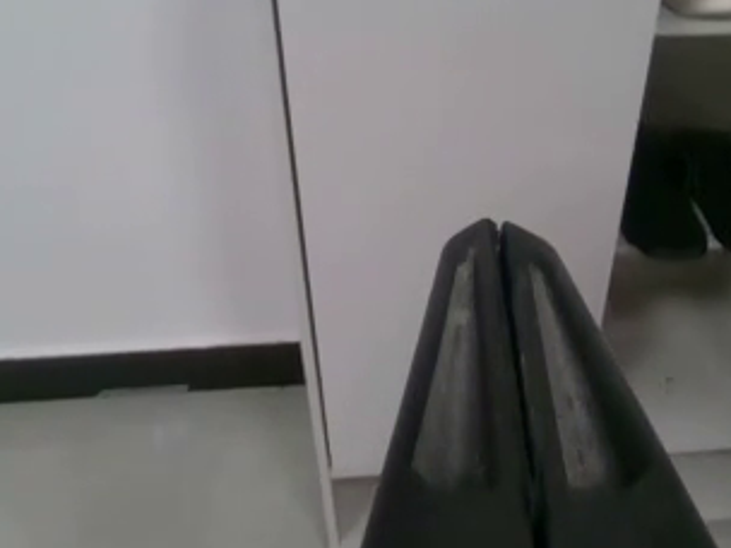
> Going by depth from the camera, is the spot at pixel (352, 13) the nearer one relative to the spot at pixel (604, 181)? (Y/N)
Y
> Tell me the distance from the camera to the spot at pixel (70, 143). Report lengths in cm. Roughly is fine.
approx. 76 cm
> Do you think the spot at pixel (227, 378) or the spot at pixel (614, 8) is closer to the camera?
the spot at pixel (614, 8)
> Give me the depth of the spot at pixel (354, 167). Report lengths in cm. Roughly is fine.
approx. 52 cm
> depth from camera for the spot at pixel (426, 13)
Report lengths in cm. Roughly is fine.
approx. 46 cm
